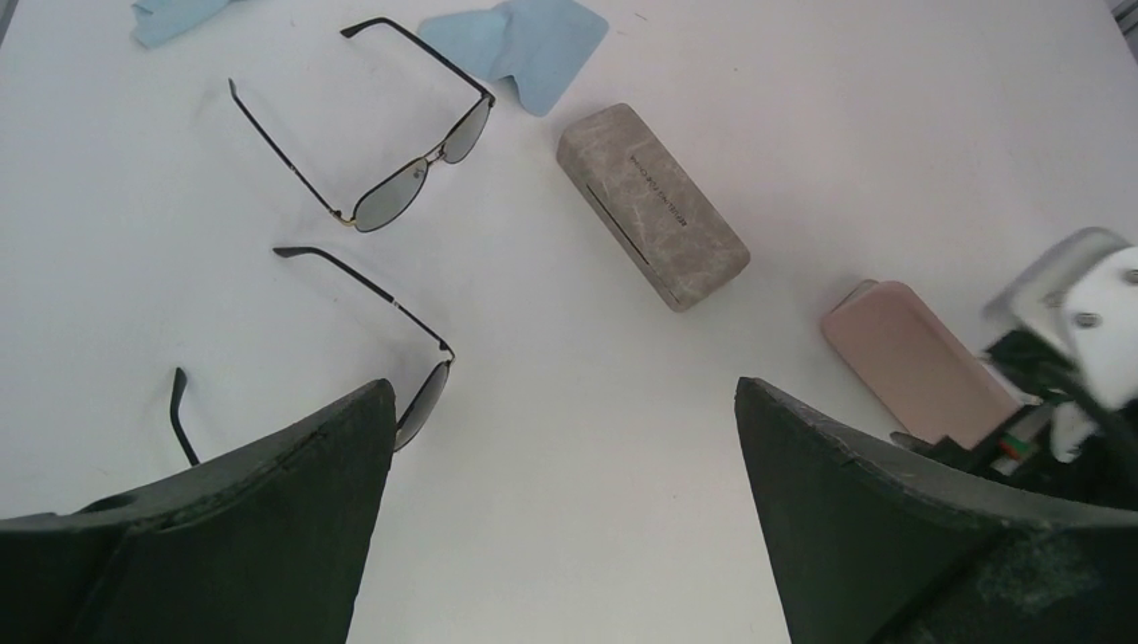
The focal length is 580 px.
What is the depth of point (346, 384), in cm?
35.9
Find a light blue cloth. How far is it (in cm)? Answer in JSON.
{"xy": [532, 39], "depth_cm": 48.8}
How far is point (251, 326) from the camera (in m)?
0.359
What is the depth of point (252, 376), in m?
0.348
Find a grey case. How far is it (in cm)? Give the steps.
Location: (670, 228)
Edge pixels: (582, 119), (716, 288)
Size in the image = √((716 - 582)² + (288 - 119)²) = 216 px
Physical size ≈ 15.8 cm
Depth = focal length × physical size / size in the image = 580 × 15.8 / 216 = 42.4 cm
